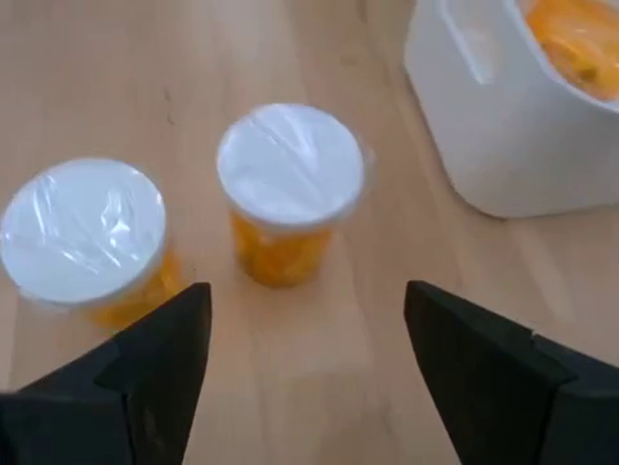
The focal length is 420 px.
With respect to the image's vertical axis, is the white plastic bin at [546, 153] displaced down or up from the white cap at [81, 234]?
Up
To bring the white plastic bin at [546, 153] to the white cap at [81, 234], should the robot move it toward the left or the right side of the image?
Left
